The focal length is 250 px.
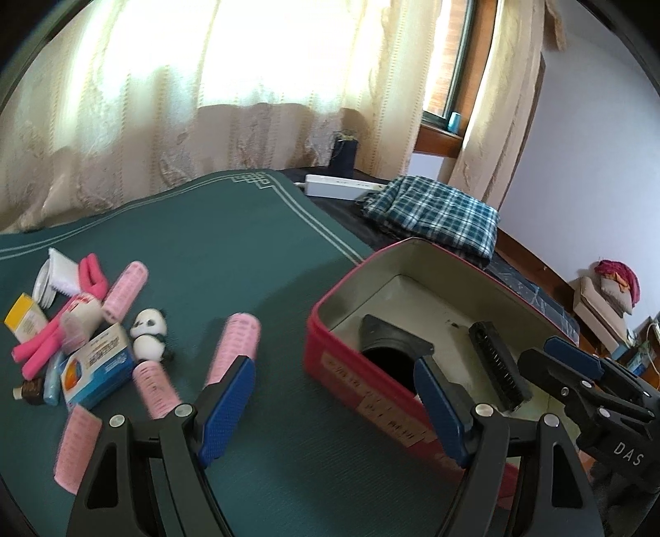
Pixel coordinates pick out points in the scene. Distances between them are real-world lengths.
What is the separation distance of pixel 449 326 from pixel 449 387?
0.612 ft

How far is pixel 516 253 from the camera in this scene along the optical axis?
2.14 metres

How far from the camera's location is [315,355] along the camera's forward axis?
0.17 m

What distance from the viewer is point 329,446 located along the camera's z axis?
0.499 ft

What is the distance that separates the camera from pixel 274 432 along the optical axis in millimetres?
153

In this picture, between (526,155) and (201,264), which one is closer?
(201,264)

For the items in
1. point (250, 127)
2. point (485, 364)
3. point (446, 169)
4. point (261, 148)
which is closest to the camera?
point (485, 364)

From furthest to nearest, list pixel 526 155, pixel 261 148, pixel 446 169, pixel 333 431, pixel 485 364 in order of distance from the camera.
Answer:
pixel 526 155
pixel 446 169
pixel 261 148
pixel 485 364
pixel 333 431

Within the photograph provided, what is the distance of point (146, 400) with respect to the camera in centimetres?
12.7

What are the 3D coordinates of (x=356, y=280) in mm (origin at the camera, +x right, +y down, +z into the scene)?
(18, -8, 203)

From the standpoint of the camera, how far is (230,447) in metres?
0.14

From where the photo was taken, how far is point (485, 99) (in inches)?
28.20

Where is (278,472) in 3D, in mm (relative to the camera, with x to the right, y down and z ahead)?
(-36, 119, 132)

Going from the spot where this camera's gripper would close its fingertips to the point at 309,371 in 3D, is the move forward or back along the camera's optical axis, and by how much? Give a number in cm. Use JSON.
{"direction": "forward", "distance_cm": 5.9}

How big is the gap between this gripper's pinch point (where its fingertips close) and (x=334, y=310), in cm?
7.4

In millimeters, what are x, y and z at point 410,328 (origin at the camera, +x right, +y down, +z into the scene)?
(76, 38, 242)

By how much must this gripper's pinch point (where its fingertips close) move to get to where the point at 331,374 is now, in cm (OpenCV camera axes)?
(-0.2, 2.2, 3.6)

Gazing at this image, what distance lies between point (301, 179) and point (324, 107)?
186mm

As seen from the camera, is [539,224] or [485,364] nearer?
[485,364]

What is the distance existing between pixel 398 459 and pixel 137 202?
54.2cm

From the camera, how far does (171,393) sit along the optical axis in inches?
5.44

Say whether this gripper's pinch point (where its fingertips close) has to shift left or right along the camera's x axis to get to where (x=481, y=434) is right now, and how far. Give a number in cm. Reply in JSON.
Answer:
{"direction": "right", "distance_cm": 4.6}

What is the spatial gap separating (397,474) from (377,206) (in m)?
0.35

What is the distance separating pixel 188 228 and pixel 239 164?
241 millimetres

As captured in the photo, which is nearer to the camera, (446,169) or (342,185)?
(342,185)

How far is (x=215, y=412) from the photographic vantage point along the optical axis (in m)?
0.07

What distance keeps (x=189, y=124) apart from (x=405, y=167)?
0.50 metres
